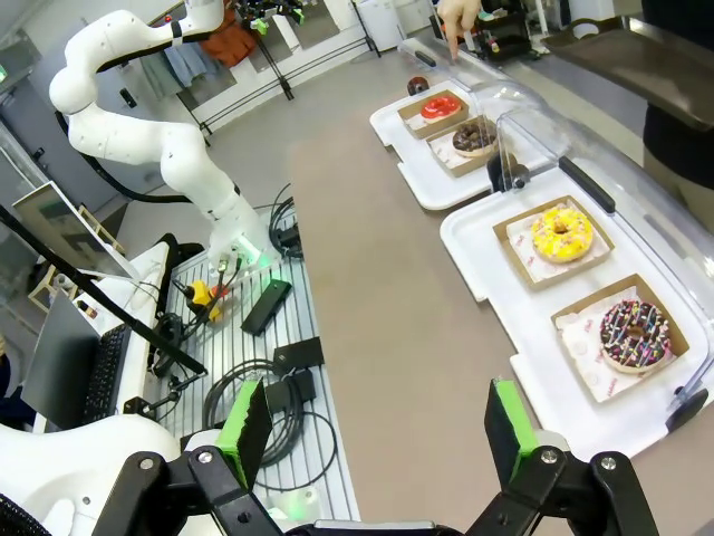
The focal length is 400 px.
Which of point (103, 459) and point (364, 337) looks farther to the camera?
point (364, 337)

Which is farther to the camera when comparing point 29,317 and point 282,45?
point 282,45

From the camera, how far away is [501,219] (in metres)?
0.624

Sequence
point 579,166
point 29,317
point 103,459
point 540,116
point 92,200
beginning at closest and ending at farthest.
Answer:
point 103,459, point 579,166, point 540,116, point 29,317, point 92,200

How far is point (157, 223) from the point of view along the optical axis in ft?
10.740

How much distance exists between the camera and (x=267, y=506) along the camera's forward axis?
0.622 m

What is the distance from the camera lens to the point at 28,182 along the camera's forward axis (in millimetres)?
2719

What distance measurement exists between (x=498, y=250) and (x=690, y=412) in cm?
36.6

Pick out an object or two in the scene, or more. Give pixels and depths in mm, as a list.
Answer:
- metal bench (238,348): 906 mm
- yellow donut (562,233): 540 mm
- dark sprinkled donut (635,332): 394 mm

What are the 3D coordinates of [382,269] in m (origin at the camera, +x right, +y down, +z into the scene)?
(0.040, -0.012, 0.678)

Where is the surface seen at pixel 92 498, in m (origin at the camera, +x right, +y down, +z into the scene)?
(-0.260, 0.216, 0.290)

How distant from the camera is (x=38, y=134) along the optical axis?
10.412 feet

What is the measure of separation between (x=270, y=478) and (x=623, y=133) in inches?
92.97

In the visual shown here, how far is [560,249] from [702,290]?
0.230 metres

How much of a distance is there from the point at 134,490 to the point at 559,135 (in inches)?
20.38

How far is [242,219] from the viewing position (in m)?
1.001

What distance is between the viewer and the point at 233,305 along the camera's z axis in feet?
3.285

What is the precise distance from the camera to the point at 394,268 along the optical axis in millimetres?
667
